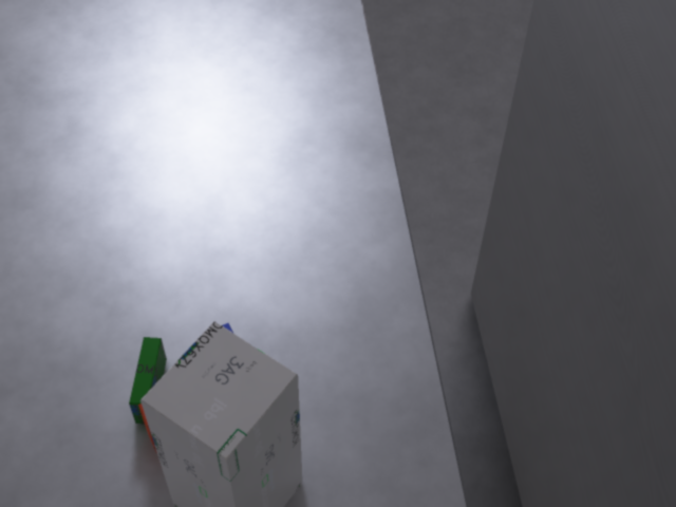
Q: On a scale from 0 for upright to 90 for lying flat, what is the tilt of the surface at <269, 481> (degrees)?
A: 0 degrees
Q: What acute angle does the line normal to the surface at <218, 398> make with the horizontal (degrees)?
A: 90 degrees
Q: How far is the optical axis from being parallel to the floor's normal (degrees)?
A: 36 degrees
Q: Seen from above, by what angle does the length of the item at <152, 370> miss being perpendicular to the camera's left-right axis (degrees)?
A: 3 degrees
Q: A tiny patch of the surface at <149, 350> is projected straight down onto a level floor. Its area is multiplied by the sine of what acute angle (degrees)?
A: 90 degrees
